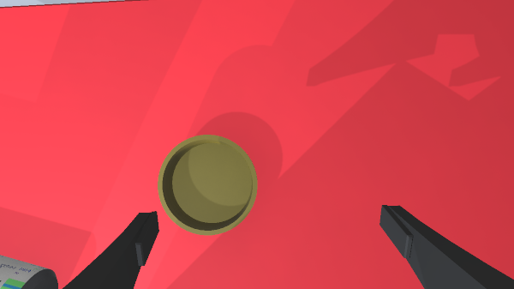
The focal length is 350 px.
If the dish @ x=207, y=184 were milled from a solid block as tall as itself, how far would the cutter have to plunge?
Roughly 22 millimetres.

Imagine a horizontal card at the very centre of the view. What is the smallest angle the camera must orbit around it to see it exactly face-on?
Roughly 3°.

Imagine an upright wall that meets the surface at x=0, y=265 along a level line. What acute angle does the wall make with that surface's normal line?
Roughly 77°.

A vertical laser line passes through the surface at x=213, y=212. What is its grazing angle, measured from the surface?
Roughly 90°.

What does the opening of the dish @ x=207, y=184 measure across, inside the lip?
Roughly 62 millimetres.

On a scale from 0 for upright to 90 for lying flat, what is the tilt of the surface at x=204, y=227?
Roughly 5°.

